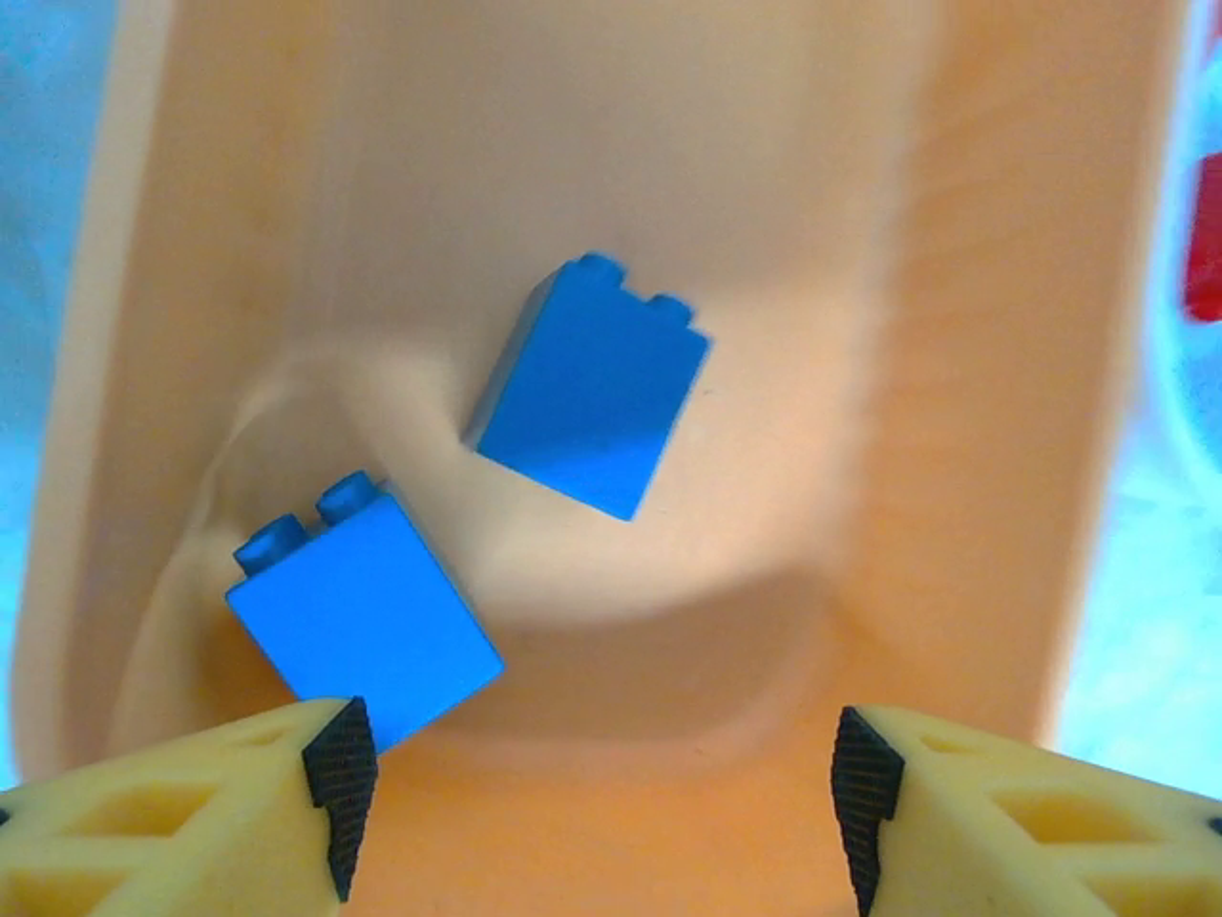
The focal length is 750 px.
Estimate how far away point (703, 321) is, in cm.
17.8
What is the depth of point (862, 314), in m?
0.19
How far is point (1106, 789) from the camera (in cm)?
6.8
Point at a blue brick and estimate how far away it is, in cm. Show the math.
Location: (350, 602)
Edge pixels: (290, 517), (428, 723)
Size in the image = sqrt((428 - 290)^2 + (723 - 517)^2) = 248 px
Physical size: about 4.5 cm
Distance = focal length * physical size / size in the image = 750 * 4.5 / 248 = 13.6 cm
